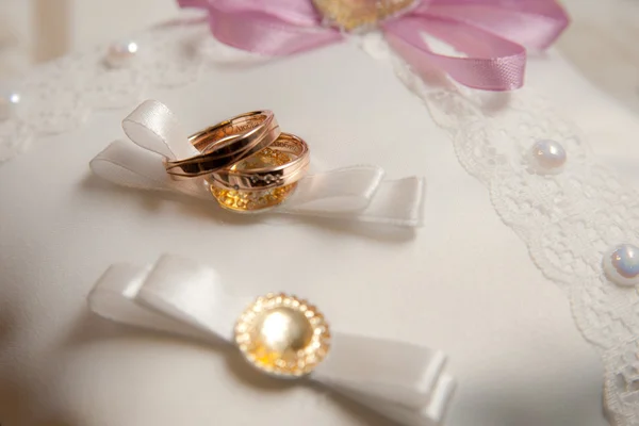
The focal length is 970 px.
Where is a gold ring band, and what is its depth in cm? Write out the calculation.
Position in the image: (227, 144)
Edges: (168, 173), (276, 119)
Size in the image = √((276 - 168)² + (173 - 119)²) = 121 px
True size ≈ 2.3 cm
Depth = focal length × true size / size in the image = 970 × 2.3 / 121 = 18.4 cm
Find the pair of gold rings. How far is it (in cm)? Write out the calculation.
Position in the image: (246, 162)
Edges: (165, 162), (309, 161)
Size in the image = √((309 - 165)² + (162 - 161)²) = 144 px
True size ≈ 2.7 cm
Depth = focal length × true size / size in the image = 970 × 2.7 / 144 = 18.2 cm
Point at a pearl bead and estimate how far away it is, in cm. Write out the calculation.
Position in the image: (282, 336)
Edges: (235, 324), (328, 348)
Size in the image = √((328 - 235)² + (348 - 324)²) = 96 px
True size ≈ 1.7 cm
Depth = focal length × true size / size in the image = 970 × 1.7 / 96 = 17.2 cm
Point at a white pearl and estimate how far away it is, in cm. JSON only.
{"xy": [547, 157], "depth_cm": 19.8}
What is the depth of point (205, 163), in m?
0.18
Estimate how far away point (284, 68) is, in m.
0.22
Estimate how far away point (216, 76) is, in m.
0.22
